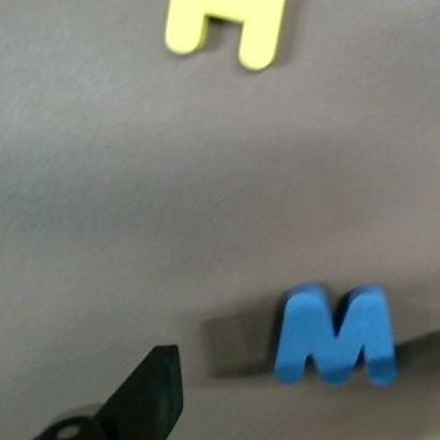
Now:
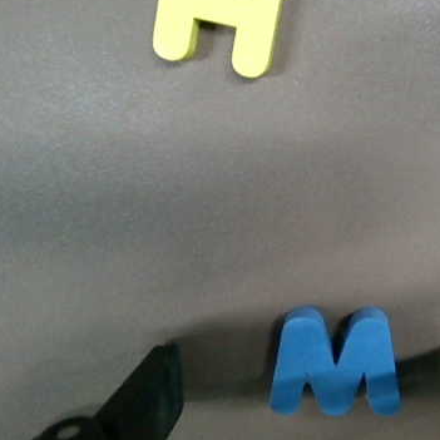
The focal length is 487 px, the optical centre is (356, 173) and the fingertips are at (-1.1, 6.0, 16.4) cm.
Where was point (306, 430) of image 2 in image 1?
[308, 400]
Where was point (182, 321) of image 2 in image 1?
[192, 298]
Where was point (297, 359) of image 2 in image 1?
[300, 332]
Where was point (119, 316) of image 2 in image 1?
[132, 294]
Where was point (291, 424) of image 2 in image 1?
[294, 393]
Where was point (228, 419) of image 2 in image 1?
[235, 389]
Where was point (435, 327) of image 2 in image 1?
[430, 303]
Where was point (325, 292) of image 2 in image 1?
[326, 270]
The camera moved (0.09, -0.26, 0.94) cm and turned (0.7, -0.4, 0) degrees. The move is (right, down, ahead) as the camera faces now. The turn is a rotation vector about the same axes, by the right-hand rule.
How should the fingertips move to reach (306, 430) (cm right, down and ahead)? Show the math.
Match in image 1: (308, 400)
Lens distortion: small
Without the rotation = (308, 400) rotated by (-0.7, 0.4, 0) degrees = (311, 407)
Parallax in y = 407 − 430 = -23 px
Pixels from centre = 407 − 173 = 234 px
Depth = (focal length × move down − pixels from centre × move ahead) ÷ parallax = (487 × (-0.26) − 234 × 0.94) ÷ (-23) = (-126.62 − 219.96) ÷ (-23) = -346.58 ÷ (-23) = 15.1 cm
Right of the camera = (x − centre x) × depth ÷ focal length = (306 − 356) × 15.1 ÷ 487 = -1.6 cm
Down from the camera = (y − centre y) × depth ÷ focal length = (430 − 173) × 15.1 ÷ 487 = 8.0 cm
From the fingertips = (right, down, depth) − fingertips = (-1.6, 8.0, 15.1) − (-1.1, 6.0, 16.4) = (-0.5, 2.0, -1.3) cm
Would the fingertips close on that exact spot? no
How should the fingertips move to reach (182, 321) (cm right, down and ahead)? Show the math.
Match in image 1: (192, 298)
Lens distortion: small
Without the rotation = (192, 298) rotated by (-0.7, 0.4, 0) degrees = (195, 304)
Parallax in y = 304 − 321 = -17 px
Pixels from centre = 304 − 173 = 131 px
Depth = (focal length × move down − pixels from centre × move ahead) ÷ parallax = (487 × (-0.26) − 131 × 0.94) ÷ (-17) = (-126.62 − 123.14) ÷ (-17) = -249.76 ÷ (-17) = 14.7 cm
Right of the camera = (x − centre x) × depth ÷ focal length = (182 − 356) × 14.7 ÷ 487 = -5.3 cm
Down from the camera = (y − centre y) × depth ÷ focal length = (321 − 173) × 14.7 ÷ 487 = 4.5 cm
From the fingertips = (right, down, depth) − fingertips = (-5.3, 4.5, 14.7) − (-1.1, 6.0, 16.4) = (-4.2, -1.5, -1.7) cm
Would the fingertips close on that exact spot? maybe
